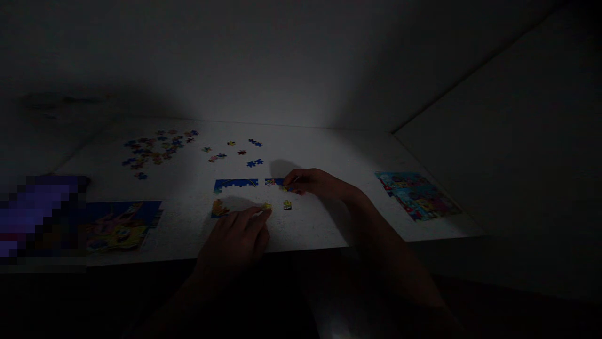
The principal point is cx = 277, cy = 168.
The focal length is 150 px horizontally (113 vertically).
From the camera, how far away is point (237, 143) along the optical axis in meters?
0.408

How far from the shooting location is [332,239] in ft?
0.888

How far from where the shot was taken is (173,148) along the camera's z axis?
36.3 cm

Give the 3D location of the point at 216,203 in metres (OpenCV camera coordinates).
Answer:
(-0.121, 0.091, 0.289)

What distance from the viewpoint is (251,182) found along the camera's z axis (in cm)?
33.1

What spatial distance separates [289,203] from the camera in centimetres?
30.8

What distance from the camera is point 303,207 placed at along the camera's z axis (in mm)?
307

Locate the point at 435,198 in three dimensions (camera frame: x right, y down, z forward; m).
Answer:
(0.400, 0.101, 0.373)

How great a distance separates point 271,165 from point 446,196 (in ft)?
1.545

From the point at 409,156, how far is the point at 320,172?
38.2 centimetres

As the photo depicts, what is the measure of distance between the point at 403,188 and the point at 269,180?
1.143 ft

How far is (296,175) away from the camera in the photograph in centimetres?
30.2

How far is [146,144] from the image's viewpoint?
35.6cm

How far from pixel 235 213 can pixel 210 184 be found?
0.116m

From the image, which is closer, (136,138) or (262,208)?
(262,208)

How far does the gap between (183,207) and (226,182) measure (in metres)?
0.097

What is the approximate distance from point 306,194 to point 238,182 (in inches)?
6.12

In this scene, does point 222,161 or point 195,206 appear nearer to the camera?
point 195,206

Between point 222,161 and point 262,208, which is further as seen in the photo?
point 222,161

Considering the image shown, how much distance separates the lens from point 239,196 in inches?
12.02

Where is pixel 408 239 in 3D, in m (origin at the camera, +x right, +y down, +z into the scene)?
(0.248, 0.177, 0.278)
